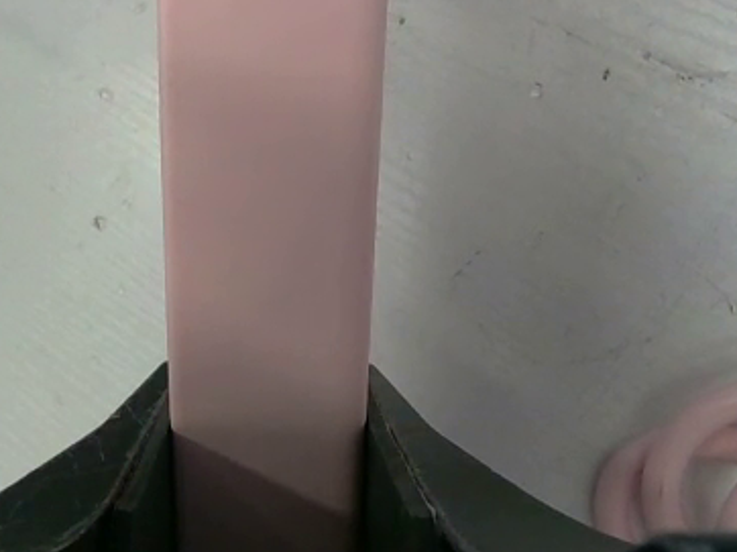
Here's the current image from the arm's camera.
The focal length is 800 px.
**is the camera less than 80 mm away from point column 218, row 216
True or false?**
false

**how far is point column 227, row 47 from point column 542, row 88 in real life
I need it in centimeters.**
About 9.6 cm apart.

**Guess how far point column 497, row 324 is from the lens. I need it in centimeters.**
That's 18.5 cm.

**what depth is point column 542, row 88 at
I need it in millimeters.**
The camera is 175 mm from point column 542, row 88.

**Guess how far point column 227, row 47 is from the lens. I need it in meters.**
Somewhere near 0.097 m.

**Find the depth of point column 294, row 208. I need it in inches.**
It's roughly 4.0 in from the lens.

